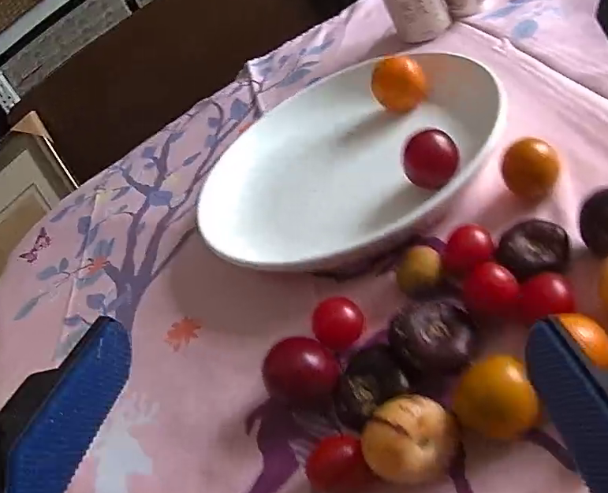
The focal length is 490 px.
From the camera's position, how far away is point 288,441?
247mm

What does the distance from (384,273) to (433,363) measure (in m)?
0.09

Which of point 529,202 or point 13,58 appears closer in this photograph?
point 529,202

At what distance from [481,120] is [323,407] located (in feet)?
0.73

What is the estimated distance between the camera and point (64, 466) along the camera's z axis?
7.9 centimetres

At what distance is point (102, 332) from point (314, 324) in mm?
173

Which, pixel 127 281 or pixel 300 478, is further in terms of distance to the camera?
pixel 127 281

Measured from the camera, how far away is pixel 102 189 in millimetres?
625

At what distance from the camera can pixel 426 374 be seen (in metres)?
0.22

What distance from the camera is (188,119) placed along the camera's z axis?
64.6cm

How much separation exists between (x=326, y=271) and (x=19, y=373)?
327 millimetres

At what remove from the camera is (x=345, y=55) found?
1.857 feet

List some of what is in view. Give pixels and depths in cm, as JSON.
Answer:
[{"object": "plum", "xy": [430, 158], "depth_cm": 29.2}]

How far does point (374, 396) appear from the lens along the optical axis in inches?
8.74

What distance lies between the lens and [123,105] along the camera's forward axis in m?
1.17

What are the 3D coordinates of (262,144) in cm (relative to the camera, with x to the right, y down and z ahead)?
(-3.9, -9.6, 44.9)

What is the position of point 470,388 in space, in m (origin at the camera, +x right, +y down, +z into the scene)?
(0.067, 0.060, 0.185)

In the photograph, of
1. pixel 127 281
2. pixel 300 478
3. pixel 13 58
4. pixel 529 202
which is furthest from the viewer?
pixel 13 58
